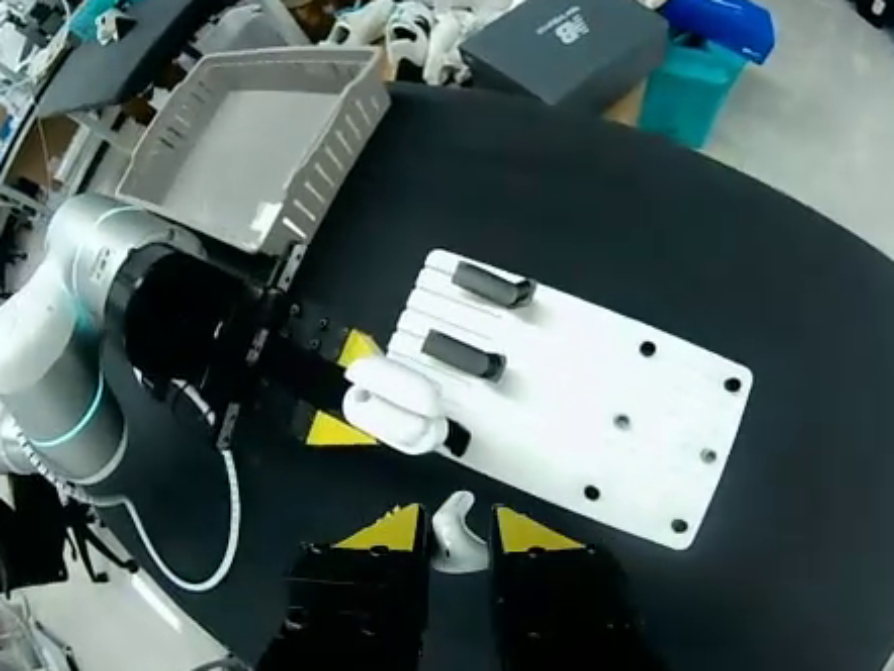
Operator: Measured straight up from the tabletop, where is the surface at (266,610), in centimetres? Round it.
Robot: 0
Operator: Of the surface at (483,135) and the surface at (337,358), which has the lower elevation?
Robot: surface at (483,135)
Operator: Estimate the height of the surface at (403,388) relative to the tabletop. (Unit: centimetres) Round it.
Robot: 17
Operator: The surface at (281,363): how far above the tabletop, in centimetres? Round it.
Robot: 15
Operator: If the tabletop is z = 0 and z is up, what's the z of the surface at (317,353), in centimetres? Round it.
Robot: 15
